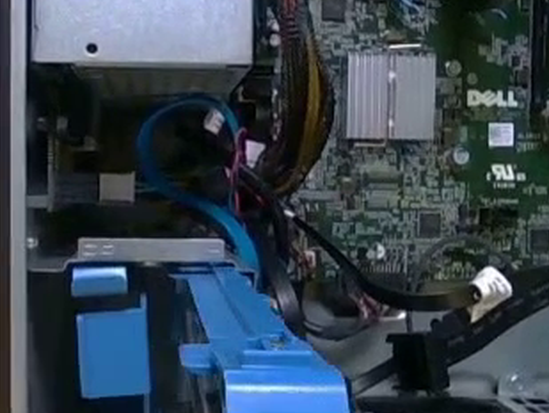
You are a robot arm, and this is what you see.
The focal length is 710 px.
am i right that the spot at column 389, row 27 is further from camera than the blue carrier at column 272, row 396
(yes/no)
yes
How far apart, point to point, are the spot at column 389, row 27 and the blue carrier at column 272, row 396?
11.0 inches
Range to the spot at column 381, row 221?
14.2 inches
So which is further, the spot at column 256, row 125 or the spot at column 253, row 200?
the spot at column 256, row 125
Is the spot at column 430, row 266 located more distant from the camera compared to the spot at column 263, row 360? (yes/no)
yes
